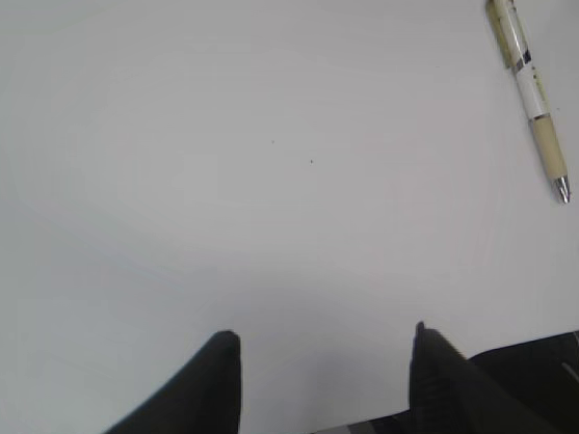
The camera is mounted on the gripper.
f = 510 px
Question: How far are you from the beige pen near x=531, y=87? Measure from the fingertips.
Answer: Approx. 256 mm.

